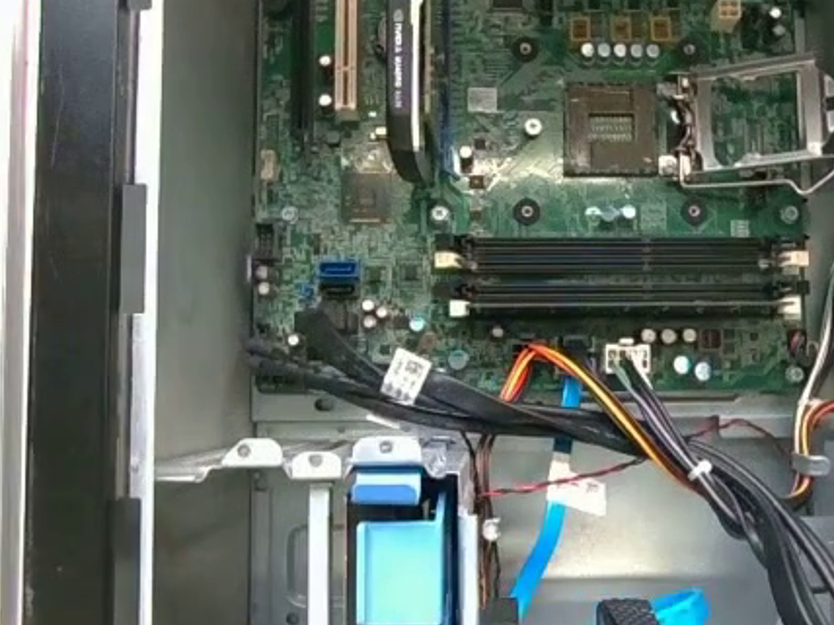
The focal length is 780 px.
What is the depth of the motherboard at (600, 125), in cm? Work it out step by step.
True size ≈ 24.3 cm
Edges: (257, 118), (804, 130)
Size in the image = √((804 − 257)² + (130 − 118)²) = 547 px
Distance = focal length × true size ÷ size in the image = 780 × 24.3 ÷ 547 = 34.7 cm
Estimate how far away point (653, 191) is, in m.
0.35
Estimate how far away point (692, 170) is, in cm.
34.3
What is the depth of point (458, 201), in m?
0.34
